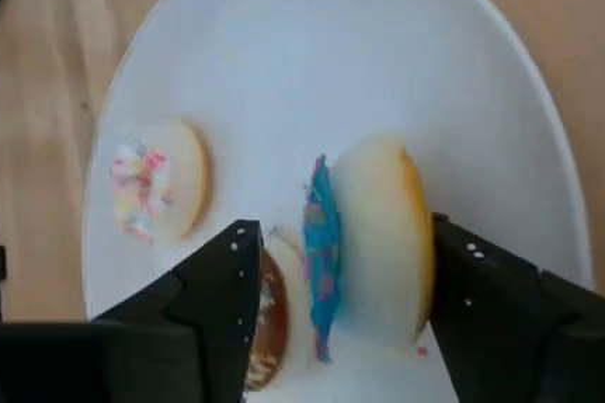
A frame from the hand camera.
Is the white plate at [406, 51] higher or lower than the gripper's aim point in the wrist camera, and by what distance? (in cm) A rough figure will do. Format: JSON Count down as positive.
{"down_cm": -4}

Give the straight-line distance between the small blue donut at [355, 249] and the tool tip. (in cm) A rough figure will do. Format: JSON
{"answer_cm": 1}

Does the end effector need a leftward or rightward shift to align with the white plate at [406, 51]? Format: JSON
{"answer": "right"}

